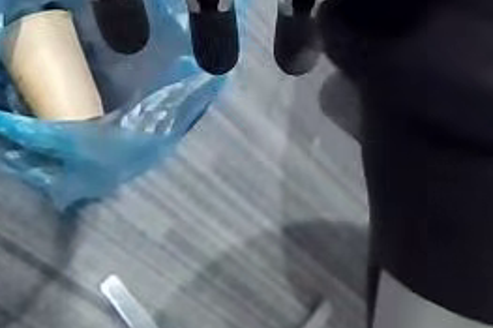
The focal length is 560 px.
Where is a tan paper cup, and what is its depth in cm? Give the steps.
Pixel: (55, 62)
Edges: (14, 83), (84, 58)
Apparent span = √((84 − 14)² + (83 − 58)²) = 74 px
True span ≈ 6.4 cm
Distance = focal length × true span ÷ apparent span = 560 × 6.4 ÷ 74 = 48.4 cm
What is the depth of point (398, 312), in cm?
8.0
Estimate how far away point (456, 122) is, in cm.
6.0
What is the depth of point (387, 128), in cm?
6.7
